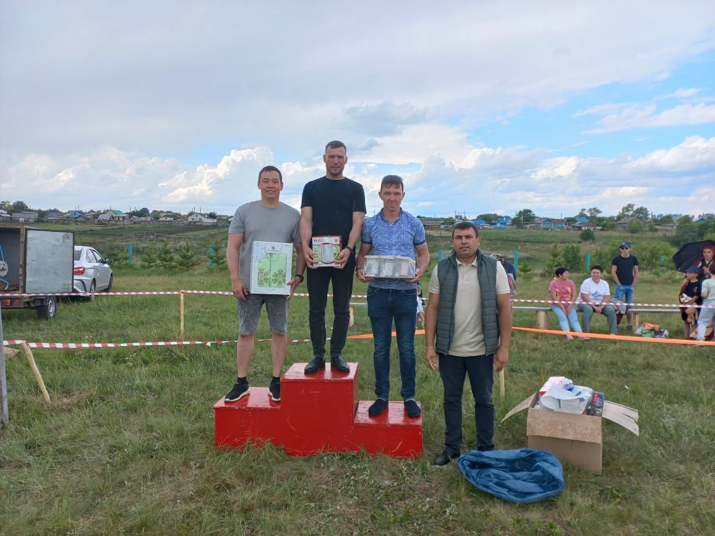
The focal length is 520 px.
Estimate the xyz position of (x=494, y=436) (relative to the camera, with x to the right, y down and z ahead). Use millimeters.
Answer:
(1171, 1443, 4406)

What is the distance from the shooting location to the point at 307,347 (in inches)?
291

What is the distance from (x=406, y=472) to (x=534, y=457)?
0.92 meters

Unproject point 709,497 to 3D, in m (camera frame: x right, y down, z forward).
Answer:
(2.28, 1.49, 3.35)

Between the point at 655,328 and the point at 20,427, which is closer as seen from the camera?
the point at 20,427

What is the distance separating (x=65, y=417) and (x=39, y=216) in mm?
34084

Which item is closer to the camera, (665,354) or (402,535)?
(402,535)

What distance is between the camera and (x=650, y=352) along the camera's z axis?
24.2 feet

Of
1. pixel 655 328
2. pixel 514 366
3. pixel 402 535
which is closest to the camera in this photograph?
pixel 402 535

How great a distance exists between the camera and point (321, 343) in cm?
425

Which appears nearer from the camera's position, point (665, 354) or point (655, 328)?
point (665, 354)

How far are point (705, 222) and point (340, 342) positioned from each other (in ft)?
140

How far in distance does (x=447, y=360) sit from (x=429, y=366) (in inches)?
6.6

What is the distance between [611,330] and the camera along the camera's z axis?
876cm

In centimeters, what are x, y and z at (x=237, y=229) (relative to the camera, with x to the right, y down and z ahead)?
(-97, -32, 417)

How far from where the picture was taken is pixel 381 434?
400cm

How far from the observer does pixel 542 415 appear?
154 inches

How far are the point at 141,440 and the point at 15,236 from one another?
8.14 metres

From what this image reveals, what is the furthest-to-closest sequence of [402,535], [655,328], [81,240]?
1. [81,240]
2. [655,328]
3. [402,535]

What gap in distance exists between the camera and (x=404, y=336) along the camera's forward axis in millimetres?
4047

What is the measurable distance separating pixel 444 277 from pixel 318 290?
1.00m

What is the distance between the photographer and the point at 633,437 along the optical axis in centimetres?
429

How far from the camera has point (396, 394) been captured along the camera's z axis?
5.41 metres
